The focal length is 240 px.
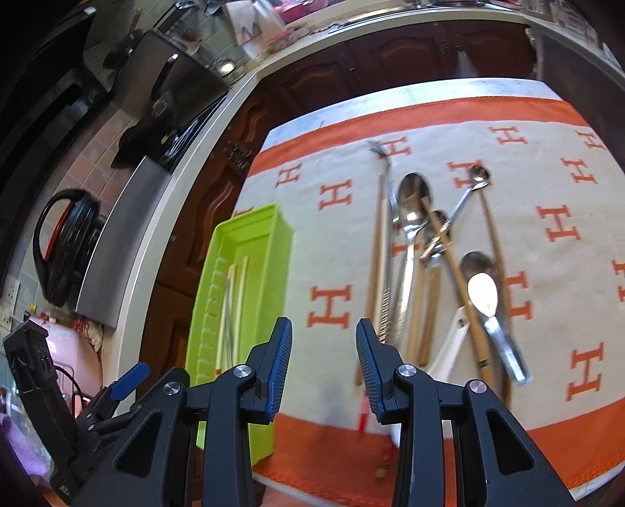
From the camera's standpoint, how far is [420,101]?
1.071ft

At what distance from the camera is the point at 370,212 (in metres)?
0.27

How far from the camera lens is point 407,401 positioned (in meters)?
0.07

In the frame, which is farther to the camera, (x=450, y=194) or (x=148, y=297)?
(x=148, y=297)

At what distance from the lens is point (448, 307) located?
0.19 metres

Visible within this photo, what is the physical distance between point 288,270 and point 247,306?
0.07 m

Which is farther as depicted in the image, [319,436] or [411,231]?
[411,231]

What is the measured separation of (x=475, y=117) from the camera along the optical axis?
0.833ft

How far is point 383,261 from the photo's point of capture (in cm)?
23.7

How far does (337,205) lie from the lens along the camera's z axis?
299mm

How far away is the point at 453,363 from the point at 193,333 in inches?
11.47

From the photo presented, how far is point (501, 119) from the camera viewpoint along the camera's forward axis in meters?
0.23

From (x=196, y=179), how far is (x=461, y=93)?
1.900 ft

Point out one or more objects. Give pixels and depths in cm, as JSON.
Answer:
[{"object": "large silver spoon", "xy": [413, 195], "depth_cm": 22.9}, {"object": "silver fork", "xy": [383, 153], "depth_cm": 30.0}, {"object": "white plastic scoop", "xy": [449, 343], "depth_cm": 17.3}, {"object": "small silver spoon", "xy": [480, 175], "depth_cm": 21.2}]

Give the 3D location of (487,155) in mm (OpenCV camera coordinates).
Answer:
(206, -141, 224)

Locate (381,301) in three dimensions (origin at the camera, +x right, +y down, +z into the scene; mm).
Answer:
(55, 32, 222)

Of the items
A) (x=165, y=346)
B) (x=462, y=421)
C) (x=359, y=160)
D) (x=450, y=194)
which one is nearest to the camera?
(x=462, y=421)

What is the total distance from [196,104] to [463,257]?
1.04m
